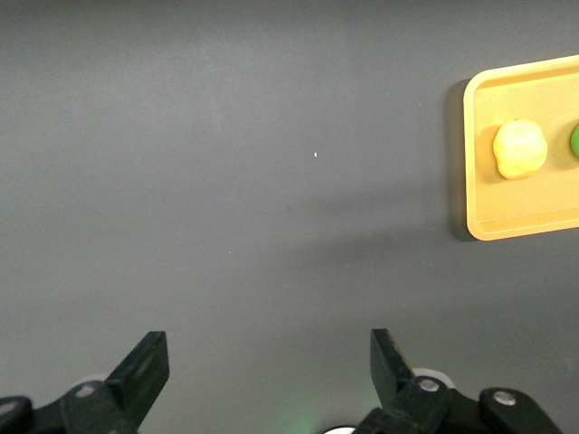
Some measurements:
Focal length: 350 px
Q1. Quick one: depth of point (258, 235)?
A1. 591 millimetres

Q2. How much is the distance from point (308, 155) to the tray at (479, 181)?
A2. 282 millimetres

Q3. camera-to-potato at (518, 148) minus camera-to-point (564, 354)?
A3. -151 millimetres

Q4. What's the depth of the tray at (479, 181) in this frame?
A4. 567 millimetres

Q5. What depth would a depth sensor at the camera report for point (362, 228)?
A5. 590 millimetres

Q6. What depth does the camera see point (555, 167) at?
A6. 562 millimetres

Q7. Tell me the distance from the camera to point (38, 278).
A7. 608 millimetres

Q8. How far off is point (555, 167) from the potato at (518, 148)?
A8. 115 millimetres

